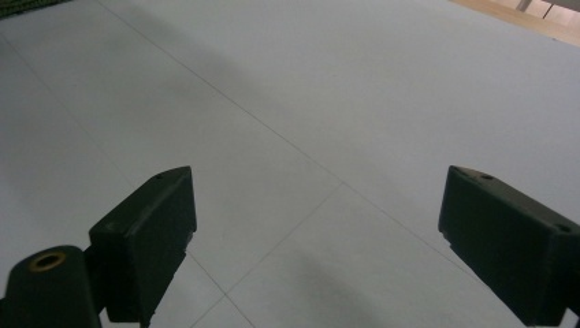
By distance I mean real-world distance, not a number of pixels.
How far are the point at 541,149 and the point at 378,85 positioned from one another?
0.410ft

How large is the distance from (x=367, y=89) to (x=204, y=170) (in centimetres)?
14.6

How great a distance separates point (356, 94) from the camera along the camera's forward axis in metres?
0.24

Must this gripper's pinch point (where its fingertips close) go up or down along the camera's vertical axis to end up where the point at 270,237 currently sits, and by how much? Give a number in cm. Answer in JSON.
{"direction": "down", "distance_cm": 3.4}

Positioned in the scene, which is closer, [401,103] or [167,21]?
[401,103]

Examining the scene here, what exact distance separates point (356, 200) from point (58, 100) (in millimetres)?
229

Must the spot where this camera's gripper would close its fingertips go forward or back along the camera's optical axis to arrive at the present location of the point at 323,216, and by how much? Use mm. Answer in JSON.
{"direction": "forward", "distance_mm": 60}

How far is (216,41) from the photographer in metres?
0.28

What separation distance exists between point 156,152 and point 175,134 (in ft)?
0.06

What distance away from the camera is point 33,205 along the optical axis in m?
0.17

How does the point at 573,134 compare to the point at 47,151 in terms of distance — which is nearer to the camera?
the point at 47,151

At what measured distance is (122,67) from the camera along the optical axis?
24.9 cm

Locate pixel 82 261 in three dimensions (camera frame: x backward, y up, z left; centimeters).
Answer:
(-5.8, -1.9, 4.1)

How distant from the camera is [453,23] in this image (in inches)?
12.56

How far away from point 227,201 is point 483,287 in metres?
0.14

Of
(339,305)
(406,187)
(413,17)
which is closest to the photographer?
(339,305)

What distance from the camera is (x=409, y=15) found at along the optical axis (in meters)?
0.33

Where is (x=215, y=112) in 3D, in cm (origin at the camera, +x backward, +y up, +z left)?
(-22.1, 3.8, 5.5)

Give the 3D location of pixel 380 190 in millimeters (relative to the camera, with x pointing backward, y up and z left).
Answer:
(-185, -17, -57)

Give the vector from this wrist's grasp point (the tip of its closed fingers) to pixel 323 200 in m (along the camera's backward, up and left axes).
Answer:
(-0.067, -0.016, -0.012)

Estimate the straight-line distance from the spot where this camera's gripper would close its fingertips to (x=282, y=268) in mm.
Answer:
65

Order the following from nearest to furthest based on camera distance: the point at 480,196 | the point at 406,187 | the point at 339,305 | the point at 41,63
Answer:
1. the point at 480,196
2. the point at 339,305
3. the point at 406,187
4. the point at 41,63

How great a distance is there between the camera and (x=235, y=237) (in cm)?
16.3

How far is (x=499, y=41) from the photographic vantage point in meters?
0.30

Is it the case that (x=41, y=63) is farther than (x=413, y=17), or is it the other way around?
(x=413, y=17)

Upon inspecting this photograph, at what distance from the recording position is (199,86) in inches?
9.38
